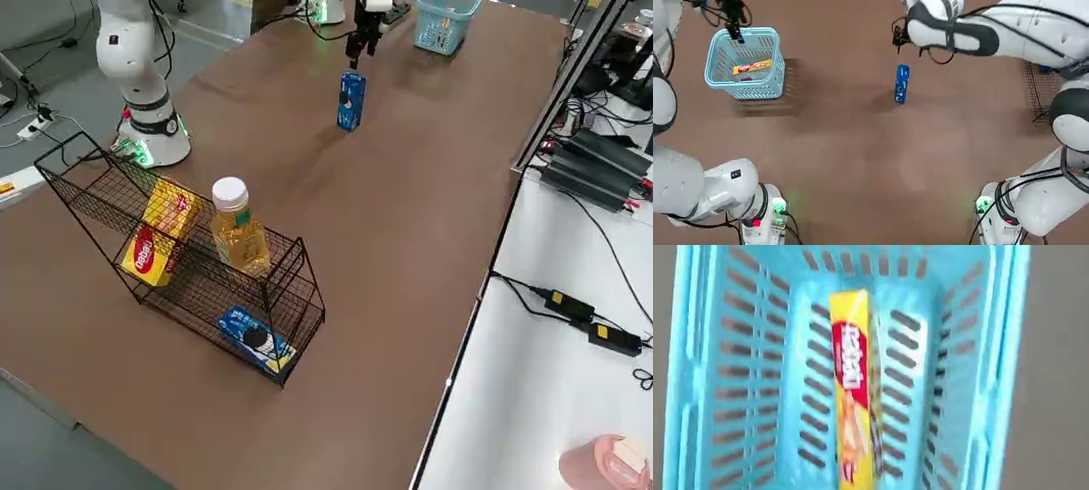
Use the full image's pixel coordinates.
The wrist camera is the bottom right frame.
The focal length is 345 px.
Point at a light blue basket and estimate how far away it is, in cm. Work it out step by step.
Position in the image: (706, 368)
Edges: (667, 393), (1010, 408)
Span in the image = sqrt((1010 - 667)^2 + (408 - 393)^2) = 343 px
Physical span: about 23.5 cm
Depth = focal length * physical span / span in the image = 345 * 23.5 / 343 = 23.6 cm
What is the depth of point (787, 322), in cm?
39.0
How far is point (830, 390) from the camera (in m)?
0.412
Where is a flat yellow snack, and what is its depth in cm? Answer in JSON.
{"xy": [852, 408], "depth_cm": 31.2}
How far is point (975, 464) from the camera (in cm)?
23.4
